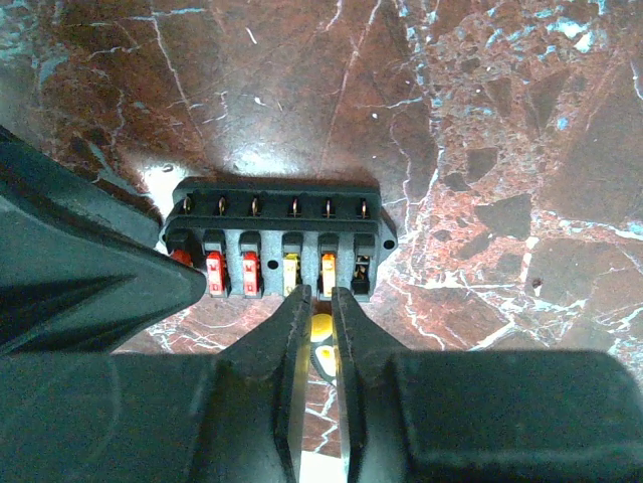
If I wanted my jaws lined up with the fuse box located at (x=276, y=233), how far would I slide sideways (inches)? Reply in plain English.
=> To be in line with the fuse box located at (x=276, y=233), the fingertips should slide 0.5in left.
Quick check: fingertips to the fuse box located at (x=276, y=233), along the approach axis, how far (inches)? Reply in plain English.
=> The forward offset of the fuse box located at (x=276, y=233) from the gripper's fingertips along the gripper's axis is 1.0in.
